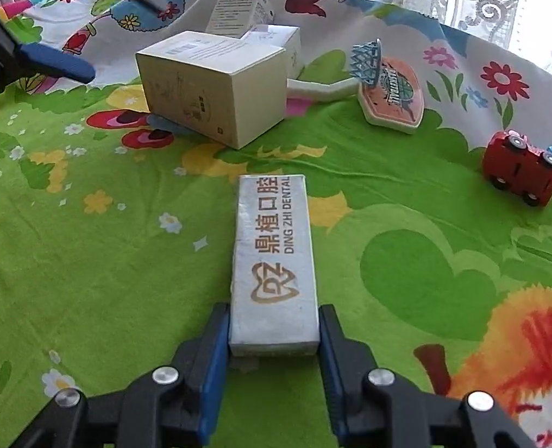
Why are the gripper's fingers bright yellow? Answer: The gripper's fingers are black, not yellow.
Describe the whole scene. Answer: A black gripper reaches toward a slim, pale box with printed lettering, standing on a green floral cloth. Behind it are a cardboard box, some paler boxes and a white-handled item with a blue head. A red toy vehicle is at the right edge.
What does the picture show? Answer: A black gripper is positioned around a narrow pale box on a colourful floral cloth, with other objects behind it.
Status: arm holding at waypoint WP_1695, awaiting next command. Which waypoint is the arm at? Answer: The arm is at waypoint WP_1695.
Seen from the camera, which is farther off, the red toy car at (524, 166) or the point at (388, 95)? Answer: The point at (388, 95).
